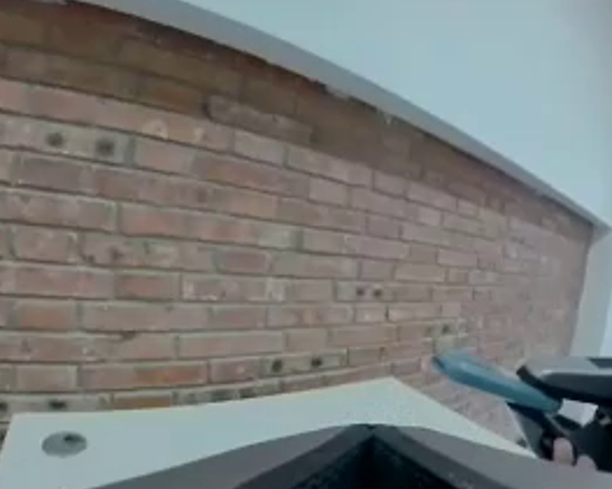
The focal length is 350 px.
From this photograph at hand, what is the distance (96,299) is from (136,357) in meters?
0.13

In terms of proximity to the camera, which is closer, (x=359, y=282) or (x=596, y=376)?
(x=596, y=376)

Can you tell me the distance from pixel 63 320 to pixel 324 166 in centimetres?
59.7

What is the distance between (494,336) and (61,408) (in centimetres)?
139.9

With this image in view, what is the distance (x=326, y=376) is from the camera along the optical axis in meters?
0.85

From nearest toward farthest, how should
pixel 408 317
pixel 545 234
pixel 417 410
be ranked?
pixel 417 410
pixel 408 317
pixel 545 234

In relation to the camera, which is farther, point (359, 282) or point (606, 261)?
point (606, 261)

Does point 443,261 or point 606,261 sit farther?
point 606,261

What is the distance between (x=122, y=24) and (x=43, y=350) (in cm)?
57.5

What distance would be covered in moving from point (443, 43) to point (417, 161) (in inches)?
12.63

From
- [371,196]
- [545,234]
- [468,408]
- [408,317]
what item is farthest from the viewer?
[545,234]

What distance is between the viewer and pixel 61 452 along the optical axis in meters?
0.40

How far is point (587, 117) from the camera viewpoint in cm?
126.5

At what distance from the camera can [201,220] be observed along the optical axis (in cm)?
66.4

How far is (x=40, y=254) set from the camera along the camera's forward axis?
1.747 feet

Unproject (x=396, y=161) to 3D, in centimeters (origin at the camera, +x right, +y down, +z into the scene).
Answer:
(23.5, -22.0, 89.1)

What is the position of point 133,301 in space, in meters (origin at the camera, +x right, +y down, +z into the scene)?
(-0.313, 0.100, 0.616)

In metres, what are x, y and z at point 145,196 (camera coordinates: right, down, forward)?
(-0.285, -0.085, 0.609)

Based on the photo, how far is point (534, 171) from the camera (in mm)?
1031

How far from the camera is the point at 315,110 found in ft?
2.48

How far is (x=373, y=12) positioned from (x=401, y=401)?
0.82 meters

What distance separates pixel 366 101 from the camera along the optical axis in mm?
763

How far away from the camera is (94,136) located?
0.56 meters
